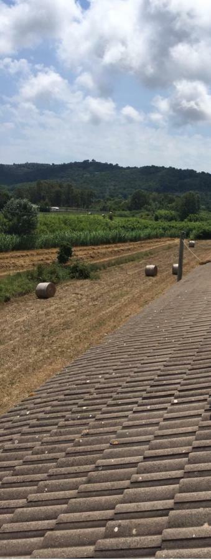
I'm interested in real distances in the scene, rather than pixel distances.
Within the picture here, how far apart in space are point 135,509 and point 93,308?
20.1 m

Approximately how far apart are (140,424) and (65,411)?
178cm

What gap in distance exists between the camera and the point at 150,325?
11.4 meters

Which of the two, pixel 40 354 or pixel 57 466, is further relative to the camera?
pixel 40 354

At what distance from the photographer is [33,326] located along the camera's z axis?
20.2m

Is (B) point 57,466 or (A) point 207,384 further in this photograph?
(A) point 207,384

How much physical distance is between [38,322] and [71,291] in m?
7.39

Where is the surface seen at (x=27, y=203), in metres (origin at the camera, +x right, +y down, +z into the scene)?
(-9.15, -8.90, 50.34)

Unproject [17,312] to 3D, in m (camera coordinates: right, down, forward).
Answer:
(-4.74, 1.72, 23.14)

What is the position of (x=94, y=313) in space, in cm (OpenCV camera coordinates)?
(-59, 177, 2256)

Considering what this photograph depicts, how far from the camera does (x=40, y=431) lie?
618 cm

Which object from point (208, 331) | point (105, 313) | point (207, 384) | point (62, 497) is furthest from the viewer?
point (105, 313)

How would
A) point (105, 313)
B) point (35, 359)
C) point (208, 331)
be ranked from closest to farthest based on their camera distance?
point (208, 331)
point (35, 359)
point (105, 313)

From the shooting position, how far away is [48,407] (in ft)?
23.5

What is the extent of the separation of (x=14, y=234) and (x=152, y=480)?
4775 cm

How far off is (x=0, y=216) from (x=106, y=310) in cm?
3368

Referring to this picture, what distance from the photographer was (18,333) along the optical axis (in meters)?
19.2

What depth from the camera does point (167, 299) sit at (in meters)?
15.8

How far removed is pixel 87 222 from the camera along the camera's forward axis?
69.8 m

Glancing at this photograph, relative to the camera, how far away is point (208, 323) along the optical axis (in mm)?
9352

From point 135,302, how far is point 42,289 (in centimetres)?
557

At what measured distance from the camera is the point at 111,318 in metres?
21.4

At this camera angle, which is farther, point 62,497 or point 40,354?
point 40,354
